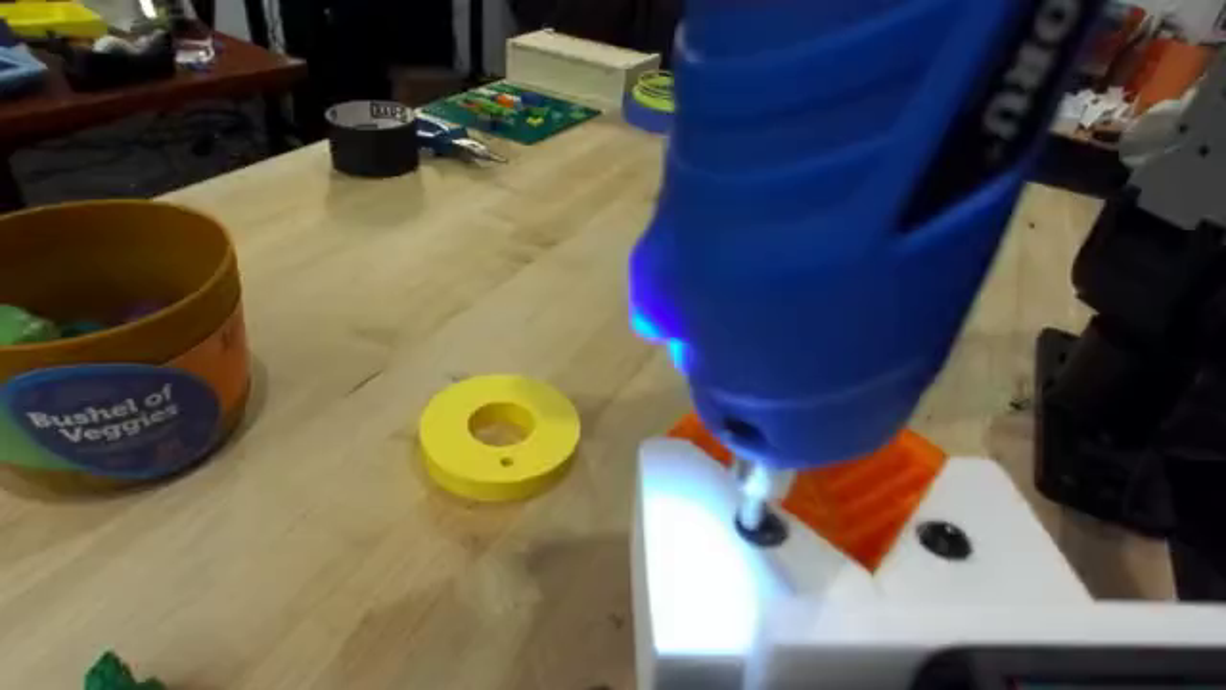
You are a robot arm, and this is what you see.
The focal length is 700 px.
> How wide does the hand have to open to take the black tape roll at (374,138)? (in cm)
8.1 centimeters.
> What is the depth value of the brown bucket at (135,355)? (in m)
0.301 meters.
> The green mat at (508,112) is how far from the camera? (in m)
0.857 meters.
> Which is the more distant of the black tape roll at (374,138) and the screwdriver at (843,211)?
The black tape roll.
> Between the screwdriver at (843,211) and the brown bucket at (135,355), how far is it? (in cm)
31.6 centimeters.
